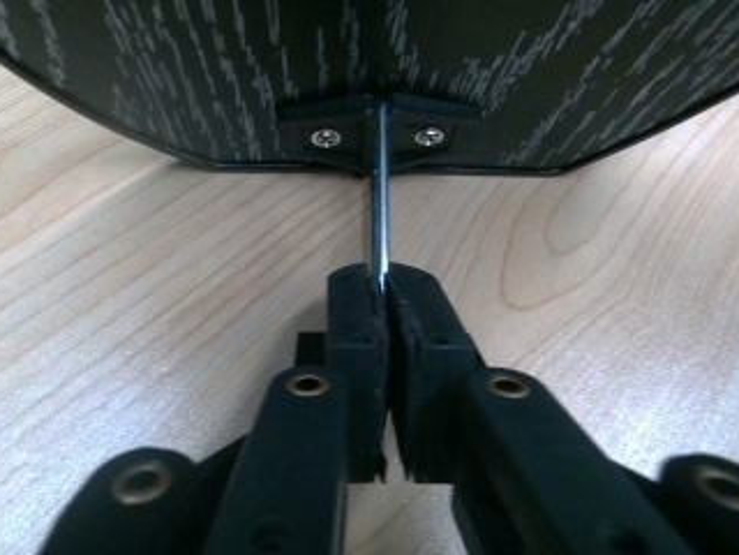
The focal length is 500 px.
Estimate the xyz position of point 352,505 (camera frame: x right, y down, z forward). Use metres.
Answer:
(-0.003, 0.043, 0.094)

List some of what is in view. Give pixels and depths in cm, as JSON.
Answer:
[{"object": "thin metal rod", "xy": [377, 197], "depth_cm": 10.0}]

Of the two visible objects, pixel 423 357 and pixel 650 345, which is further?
pixel 650 345

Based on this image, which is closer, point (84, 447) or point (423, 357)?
point (423, 357)

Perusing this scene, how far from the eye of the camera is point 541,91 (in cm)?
10.4

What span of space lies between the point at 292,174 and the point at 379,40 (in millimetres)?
55

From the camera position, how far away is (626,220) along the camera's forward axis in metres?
0.139

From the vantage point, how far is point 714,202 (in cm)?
14.5

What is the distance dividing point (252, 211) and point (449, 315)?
68mm

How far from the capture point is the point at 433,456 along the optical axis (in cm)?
7.7

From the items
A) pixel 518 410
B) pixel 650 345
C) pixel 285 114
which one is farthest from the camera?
pixel 650 345

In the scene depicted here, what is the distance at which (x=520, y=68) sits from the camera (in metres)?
0.097

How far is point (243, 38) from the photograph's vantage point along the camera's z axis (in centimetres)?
7.9

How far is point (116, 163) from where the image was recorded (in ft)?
0.437

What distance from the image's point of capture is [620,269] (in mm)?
130

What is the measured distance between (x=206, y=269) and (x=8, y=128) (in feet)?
0.260

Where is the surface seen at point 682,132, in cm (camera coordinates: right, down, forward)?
(9.4, -4.4, 15.9)
